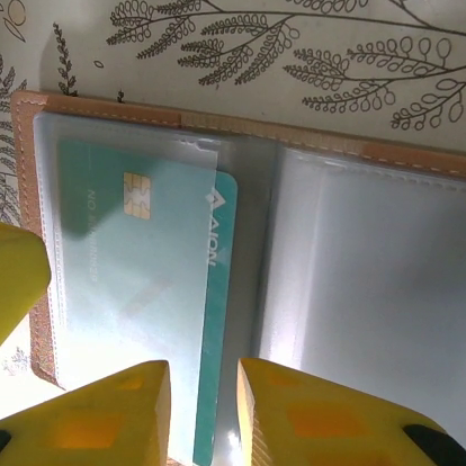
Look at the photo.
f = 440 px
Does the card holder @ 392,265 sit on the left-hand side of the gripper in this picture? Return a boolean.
false
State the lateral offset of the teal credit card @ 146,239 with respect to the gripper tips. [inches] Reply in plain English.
Lining my fingers up with the teal credit card @ 146,239 takes a sideways move of 0.6 inches left.
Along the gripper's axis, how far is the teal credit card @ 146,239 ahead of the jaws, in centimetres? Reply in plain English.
Depth-wise, along the approach, the teal credit card @ 146,239 lies in front of the fingers by 2.8 centimetres.
